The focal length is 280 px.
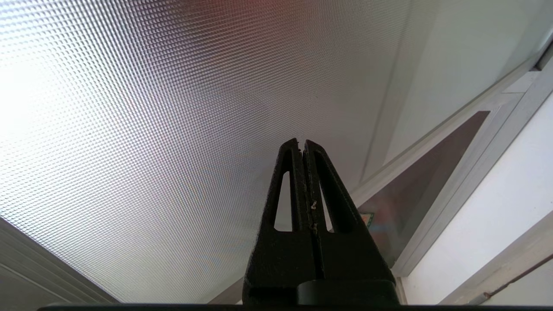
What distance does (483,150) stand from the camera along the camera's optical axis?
1.696 feet

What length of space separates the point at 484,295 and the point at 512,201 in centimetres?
24.9

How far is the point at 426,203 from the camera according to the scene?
649mm

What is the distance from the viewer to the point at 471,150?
20.46 inches

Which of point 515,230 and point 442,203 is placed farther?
point 442,203

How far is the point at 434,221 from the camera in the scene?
0.700 m

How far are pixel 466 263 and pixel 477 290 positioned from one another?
59 millimetres

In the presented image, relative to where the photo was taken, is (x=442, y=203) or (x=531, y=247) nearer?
(x=531, y=247)

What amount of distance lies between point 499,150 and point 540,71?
161mm

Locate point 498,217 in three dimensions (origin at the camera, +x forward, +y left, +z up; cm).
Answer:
(55.1, -43.6, -12.3)

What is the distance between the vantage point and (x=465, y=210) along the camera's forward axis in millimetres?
645

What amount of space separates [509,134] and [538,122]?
4.2 cm

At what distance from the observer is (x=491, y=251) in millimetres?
576

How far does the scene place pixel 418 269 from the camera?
2.936 ft

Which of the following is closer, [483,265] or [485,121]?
[485,121]

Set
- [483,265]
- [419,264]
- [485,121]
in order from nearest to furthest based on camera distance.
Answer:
1. [485,121]
2. [483,265]
3. [419,264]

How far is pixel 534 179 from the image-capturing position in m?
0.471

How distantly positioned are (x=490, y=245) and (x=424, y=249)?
0.833 ft

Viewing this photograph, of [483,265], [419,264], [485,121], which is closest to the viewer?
[485,121]

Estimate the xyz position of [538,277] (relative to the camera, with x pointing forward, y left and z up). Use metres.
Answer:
(0.493, -0.458, -0.216)

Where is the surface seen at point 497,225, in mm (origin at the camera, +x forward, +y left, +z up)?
(555, -436, -139)

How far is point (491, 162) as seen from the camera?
539 mm

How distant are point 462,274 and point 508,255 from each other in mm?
172
